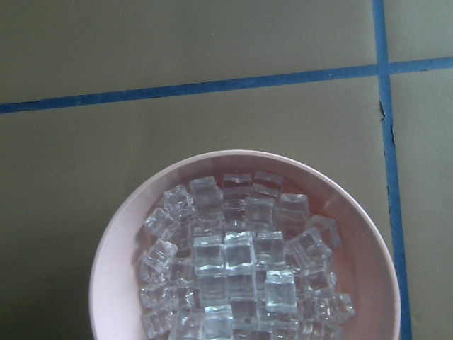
Tell me how wide the ice at (279, 285) is.
roughly 2.2cm

Please determine how far apart the round pink bowl at (364, 269) and the ice at (279, 285) are.
roughly 6.3cm

